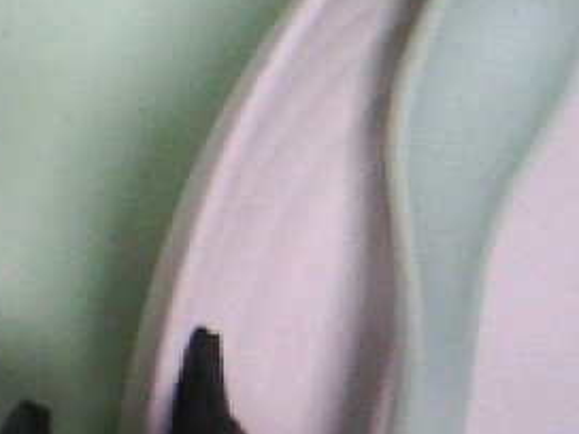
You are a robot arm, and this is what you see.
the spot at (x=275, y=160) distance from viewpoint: 6 in
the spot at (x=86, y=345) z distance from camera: 6 in
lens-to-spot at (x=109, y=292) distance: 6 in
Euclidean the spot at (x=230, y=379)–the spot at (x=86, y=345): 1 in
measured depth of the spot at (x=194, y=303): 6 in
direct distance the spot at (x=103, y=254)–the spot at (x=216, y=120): 1 in
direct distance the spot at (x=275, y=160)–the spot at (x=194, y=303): 1 in
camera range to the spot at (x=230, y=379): 6 in
